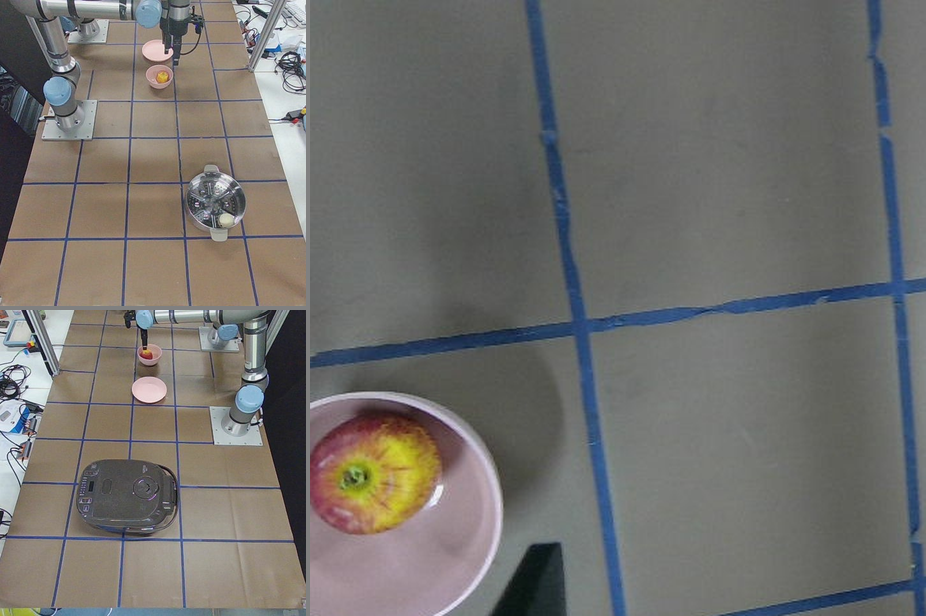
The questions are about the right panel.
Say whether the arm needs to shift left or right to align with the bowl @ <471, 543>.
I'd say left.
How far forward of the tool tip is the bowl @ <471, 543>, along the tool axis? Measure in inches.
Roughly 9.9 in ahead of the tips.
